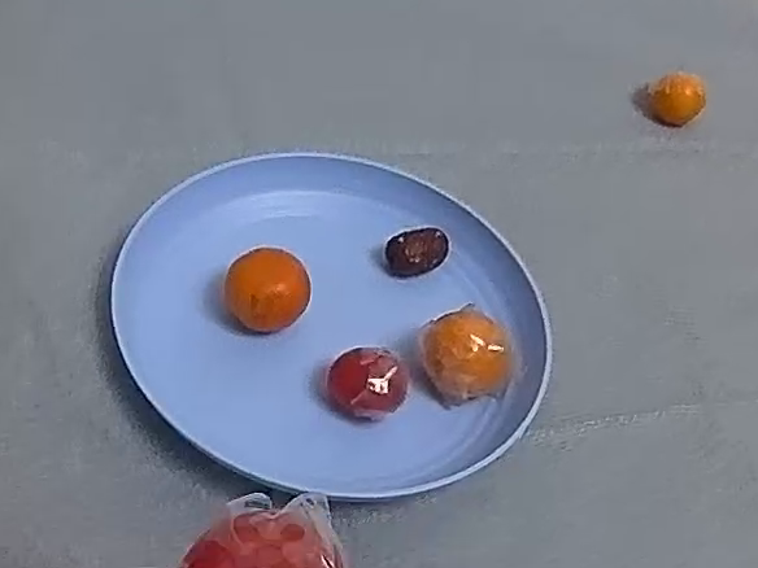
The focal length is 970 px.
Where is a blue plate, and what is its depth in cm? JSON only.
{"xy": [188, 224], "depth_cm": 46.2}
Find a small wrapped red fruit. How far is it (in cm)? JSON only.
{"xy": [366, 383], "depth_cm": 40.4}
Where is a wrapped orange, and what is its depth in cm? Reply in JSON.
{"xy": [467, 354], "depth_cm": 41.0}
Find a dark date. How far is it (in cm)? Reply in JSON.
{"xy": [418, 250], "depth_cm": 46.1}
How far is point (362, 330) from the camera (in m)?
0.446
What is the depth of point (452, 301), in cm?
46.0
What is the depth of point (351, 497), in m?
0.383
